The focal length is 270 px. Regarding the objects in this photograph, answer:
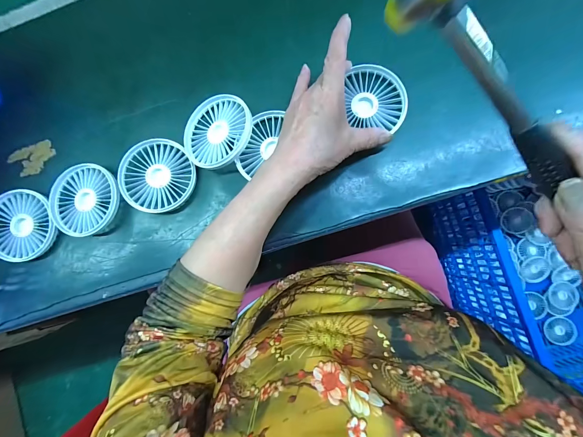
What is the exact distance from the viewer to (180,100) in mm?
354

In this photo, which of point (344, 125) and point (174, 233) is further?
point (174, 233)

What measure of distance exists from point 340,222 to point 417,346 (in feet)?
0.48

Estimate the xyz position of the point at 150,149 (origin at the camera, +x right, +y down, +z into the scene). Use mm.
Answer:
(-173, -85, 338)

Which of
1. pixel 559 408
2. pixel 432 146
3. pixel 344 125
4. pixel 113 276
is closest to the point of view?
pixel 559 408

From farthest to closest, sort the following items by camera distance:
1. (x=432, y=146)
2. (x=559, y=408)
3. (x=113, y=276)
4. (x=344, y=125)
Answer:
(x=113, y=276) > (x=432, y=146) > (x=344, y=125) > (x=559, y=408)

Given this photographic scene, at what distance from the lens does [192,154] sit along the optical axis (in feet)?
1.08

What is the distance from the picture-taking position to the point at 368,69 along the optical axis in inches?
12.22

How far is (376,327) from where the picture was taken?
0.757 feet

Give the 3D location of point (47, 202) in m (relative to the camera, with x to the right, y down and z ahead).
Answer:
(-0.310, -0.021, 0.349)

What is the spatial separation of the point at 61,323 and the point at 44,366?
23.4 centimetres

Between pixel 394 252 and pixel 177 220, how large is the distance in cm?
34.8

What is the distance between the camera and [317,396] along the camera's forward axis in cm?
18.0

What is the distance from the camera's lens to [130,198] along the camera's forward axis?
32.5 cm

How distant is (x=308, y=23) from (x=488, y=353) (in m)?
0.39

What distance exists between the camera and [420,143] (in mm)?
310

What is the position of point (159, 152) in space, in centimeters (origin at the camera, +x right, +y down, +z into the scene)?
(-16.3, -8.1, 33.9)

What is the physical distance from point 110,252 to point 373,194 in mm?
330

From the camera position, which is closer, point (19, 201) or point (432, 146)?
point (432, 146)

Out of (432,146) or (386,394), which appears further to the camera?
(432,146)

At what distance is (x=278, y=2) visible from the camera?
345mm

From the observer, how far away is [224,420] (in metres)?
0.17

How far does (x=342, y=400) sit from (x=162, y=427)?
123mm
